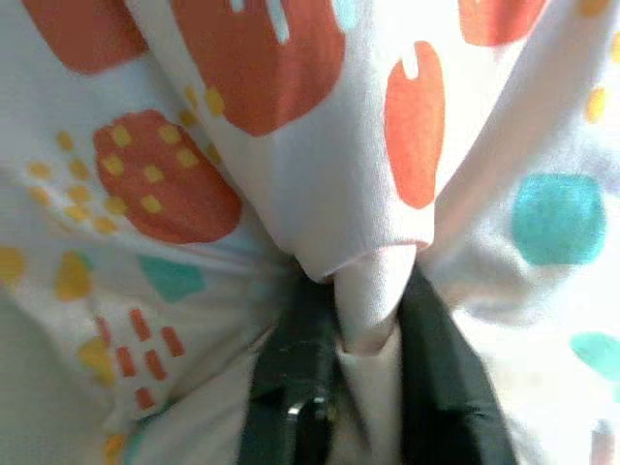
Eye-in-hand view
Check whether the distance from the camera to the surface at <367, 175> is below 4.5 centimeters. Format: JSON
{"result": false}

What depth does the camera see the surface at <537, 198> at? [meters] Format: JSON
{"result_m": 0.080}

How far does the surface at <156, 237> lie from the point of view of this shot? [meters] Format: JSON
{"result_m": 0.088}

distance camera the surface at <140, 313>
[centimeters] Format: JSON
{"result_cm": 10.0}

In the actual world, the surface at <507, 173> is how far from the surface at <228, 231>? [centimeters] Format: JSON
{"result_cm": 6.0}

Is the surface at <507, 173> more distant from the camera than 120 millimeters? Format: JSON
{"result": false}

